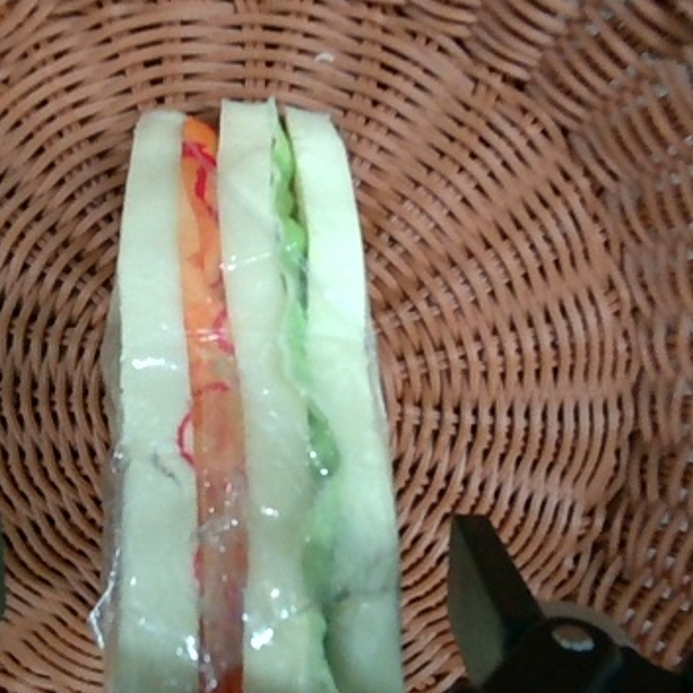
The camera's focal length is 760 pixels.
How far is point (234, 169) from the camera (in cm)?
15.8
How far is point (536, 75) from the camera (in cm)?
18.7
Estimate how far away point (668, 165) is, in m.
0.179
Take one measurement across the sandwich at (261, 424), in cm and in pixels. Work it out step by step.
Real size: about 4.8 cm
Endpoints: (114, 430), (383, 420)
Apparent size = sqrt((383 - 114)^2 + (430 - 420)^2) = 269 px
